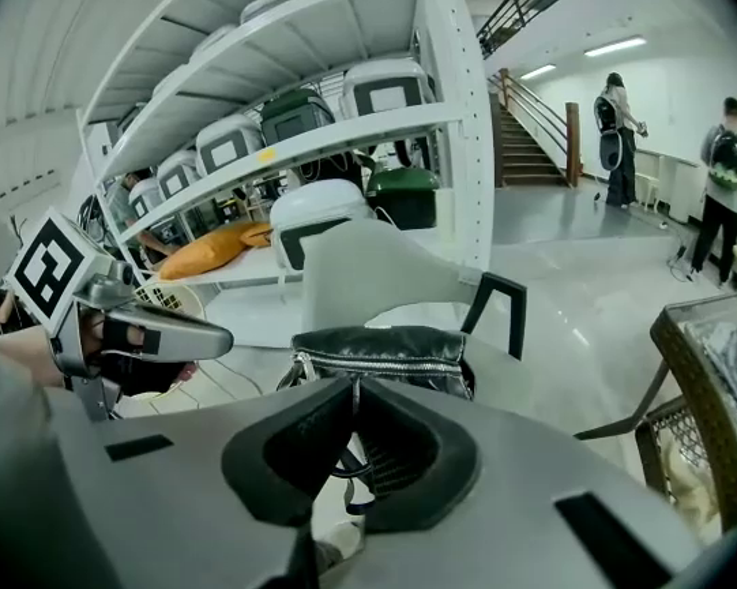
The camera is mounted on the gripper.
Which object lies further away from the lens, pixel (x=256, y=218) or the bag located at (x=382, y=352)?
pixel (x=256, y=218)
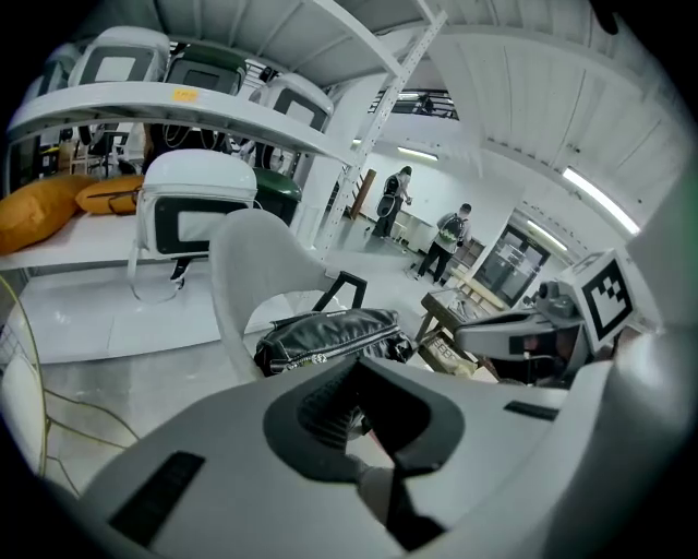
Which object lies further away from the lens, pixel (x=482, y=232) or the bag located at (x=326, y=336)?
pixel (x=482, y=232)
